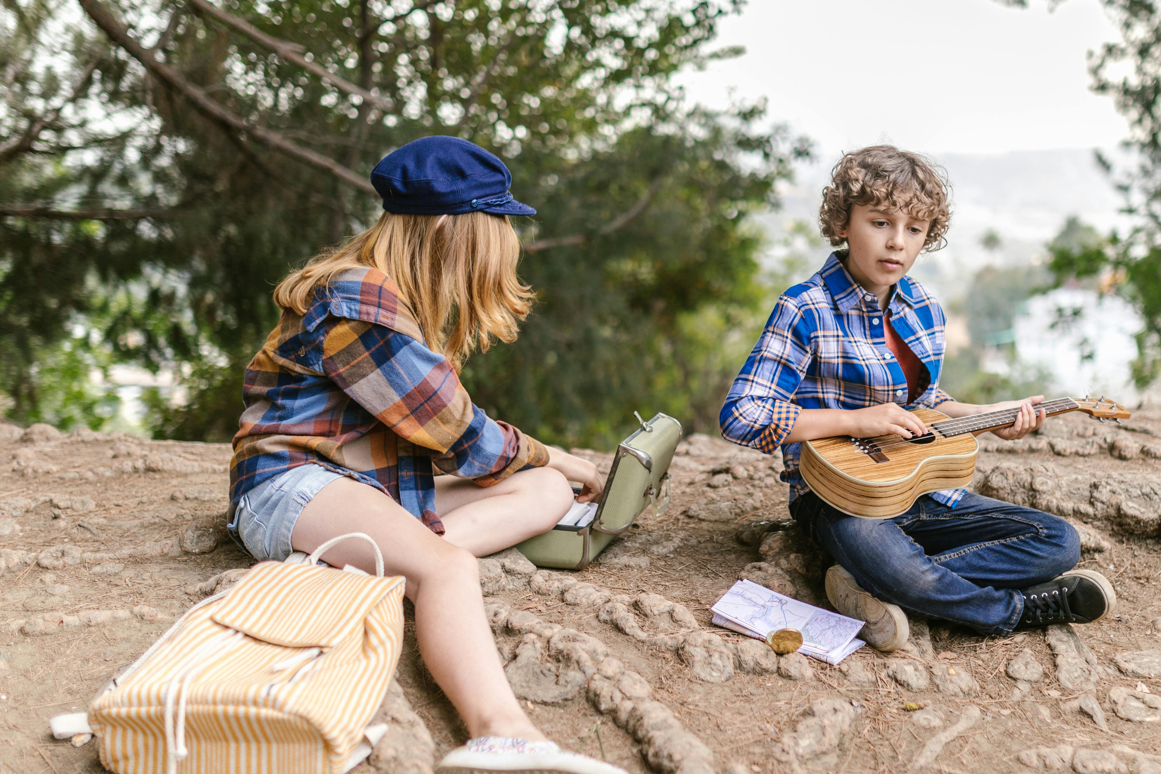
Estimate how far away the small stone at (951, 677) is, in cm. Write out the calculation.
Edges: (931, 674), (979, 689)
Actual size ≈ 12.6 cm
Size in pixels = √((979 - 931)² + (689 - 674)²) = 50 px
Focal length ≈ 980 px
Depth = focal length × actual size / size in pixels = 980 × 12.6 / 50 = 247.0 cm
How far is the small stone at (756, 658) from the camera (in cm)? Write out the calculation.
Edges: (735, 656), (777, 656)
Actual size ≈ 10.6 cm
Size in pixels = 777 - 735 = 42 px
Depth = focal length × actual size / size in pixels = 980 × 10.6 / 42 = 247.3 cm
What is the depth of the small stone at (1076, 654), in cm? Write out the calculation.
Edges: (1064, 625), (1083, 692)
Actual size ≈ 18.2 cm
Size in pixels = √((1083 - 1064)² + (692 - 625)²) = 70 px
Depth = focal length × actual size / size in pixels = 980 × 18.2 / 70 = 254.8 cm
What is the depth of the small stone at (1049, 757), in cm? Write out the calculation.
Edges: (1016, 755), (1074, 751)
Actual size ≈ 12.8 cm
Size in pixels = √((1074 - 1016)² + (755 - 751)²) = 58 px
Depth = focal length × actual size / size in pixels = 980 × 12.8 / 58 = 216.3 cm
